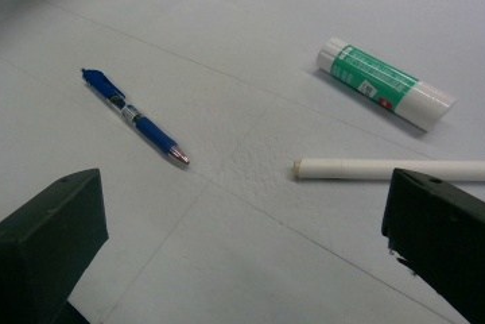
Q: Tell me how wide the green label is. Use a full sentence.
A: In reality, the green label is 2.4 cm wide.
Q: Quick question, how long is the green label? Use a full sentence.
A: Judging from the image, the green label is about 5.4 cm long.
Q: Let me know the depth of the blue ballpoint pen. Use a full sentence.
A: The camera sees the blue ballpoint pen at a depth of 26.0 cm.
